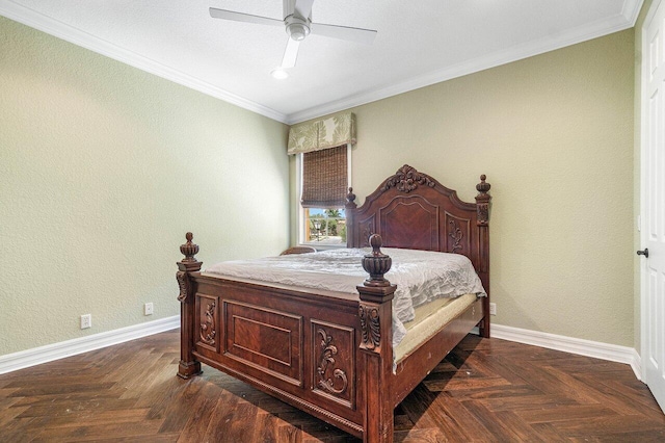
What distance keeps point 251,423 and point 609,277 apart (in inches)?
113

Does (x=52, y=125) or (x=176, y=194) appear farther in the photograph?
(x=176, y=194)

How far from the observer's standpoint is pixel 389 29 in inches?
105

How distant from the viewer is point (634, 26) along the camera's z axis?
2.49 meters

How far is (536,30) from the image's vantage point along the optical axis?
2.70 m

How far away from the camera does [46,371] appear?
2.36 meters

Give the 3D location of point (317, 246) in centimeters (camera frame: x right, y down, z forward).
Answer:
(-22, 37, 455)

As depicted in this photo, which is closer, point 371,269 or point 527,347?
point 371,269

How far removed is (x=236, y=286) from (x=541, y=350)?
2.60 metres

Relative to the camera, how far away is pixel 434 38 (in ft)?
9.24

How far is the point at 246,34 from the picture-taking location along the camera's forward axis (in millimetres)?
2723

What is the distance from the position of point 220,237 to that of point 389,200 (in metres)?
2.09

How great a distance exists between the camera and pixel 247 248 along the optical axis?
165 inches

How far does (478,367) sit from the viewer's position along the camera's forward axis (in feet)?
7.82

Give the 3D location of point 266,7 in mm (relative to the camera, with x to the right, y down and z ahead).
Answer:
(-499, -1615, 2393)

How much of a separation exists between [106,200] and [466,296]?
3299 millimetres

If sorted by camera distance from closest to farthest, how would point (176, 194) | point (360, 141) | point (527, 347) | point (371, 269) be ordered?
point (371, 269) → point (527, 347) → point (176, 194) → point (360, 141)

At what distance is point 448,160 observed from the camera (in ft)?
11.2

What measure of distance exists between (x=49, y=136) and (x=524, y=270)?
4.27 m

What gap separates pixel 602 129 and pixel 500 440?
2523mm

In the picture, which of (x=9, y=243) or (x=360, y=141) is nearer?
(x=9, y=243)

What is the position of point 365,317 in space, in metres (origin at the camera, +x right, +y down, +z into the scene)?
(0.15, 0.43, 1.41)

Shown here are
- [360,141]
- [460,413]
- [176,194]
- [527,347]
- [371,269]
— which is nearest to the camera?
[371,269]
